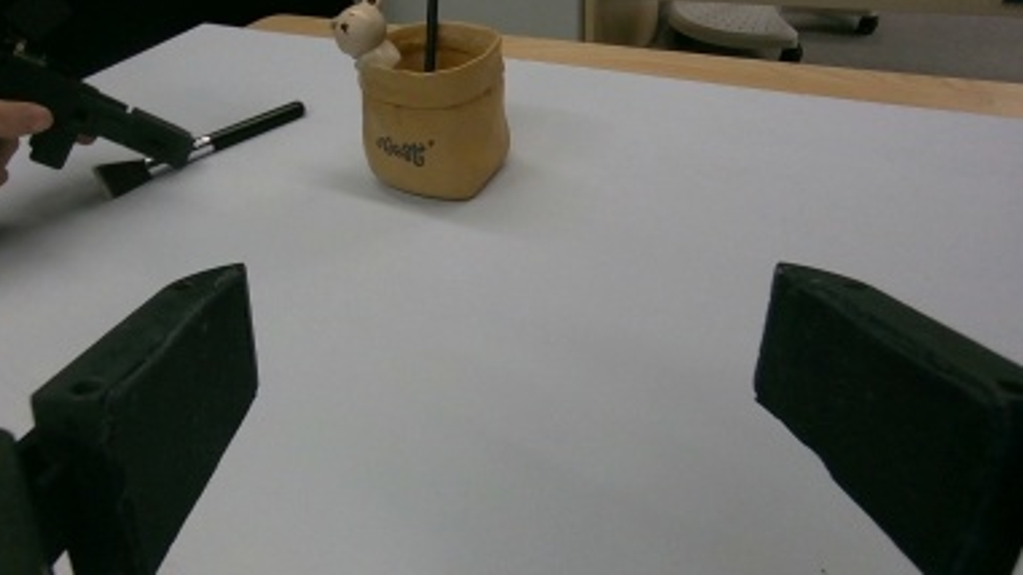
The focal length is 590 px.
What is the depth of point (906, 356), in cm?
7.2
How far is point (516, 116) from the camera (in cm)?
39.8
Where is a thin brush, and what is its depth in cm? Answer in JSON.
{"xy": [124, 175], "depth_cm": 38.0}
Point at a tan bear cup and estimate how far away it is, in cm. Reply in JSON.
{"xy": [436, 124], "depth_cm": 29.6}
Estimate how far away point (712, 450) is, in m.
0.20
